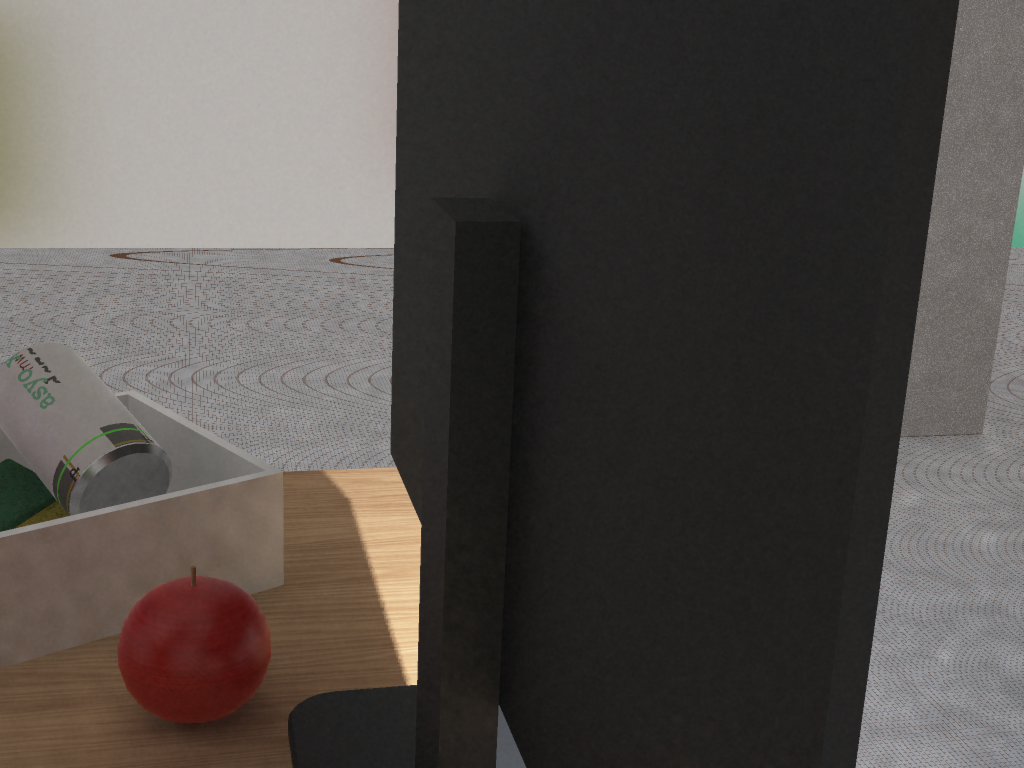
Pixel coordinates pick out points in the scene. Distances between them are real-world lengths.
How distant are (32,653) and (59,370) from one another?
180 mm

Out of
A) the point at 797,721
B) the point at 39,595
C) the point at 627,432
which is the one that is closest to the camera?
the point at 797,721

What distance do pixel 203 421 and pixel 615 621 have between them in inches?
113.82

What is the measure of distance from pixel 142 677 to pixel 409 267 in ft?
0.88

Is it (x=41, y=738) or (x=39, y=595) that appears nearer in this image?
(x=41, y=738)

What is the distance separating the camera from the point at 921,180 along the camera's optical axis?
241 millimetres

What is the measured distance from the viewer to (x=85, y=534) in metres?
0.73

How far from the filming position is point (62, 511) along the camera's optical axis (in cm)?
83.1

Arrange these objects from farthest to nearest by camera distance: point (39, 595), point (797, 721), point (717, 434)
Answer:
point (39, 595) → point (717, 434) → point (797, 721)

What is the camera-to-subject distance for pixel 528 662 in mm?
514

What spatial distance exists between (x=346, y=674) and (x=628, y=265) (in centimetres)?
41.4

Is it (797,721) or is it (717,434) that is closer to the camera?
(797,721)

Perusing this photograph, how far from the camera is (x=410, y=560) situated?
0.88 m

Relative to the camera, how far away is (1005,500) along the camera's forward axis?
292.2cm

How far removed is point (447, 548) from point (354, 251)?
4760 mm

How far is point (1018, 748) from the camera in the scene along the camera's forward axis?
1952 millimetres

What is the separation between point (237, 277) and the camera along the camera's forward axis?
4.69m

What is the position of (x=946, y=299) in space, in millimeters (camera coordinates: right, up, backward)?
(1047, 204, -3220)

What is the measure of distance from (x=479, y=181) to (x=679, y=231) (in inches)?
9.63

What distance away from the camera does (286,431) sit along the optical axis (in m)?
3.15

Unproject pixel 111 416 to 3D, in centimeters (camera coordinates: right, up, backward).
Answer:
(-23.8, -1.9, -79.5)

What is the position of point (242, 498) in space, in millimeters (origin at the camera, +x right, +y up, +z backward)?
(-161, -68, -796)

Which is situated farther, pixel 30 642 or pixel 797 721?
pixel 30 642
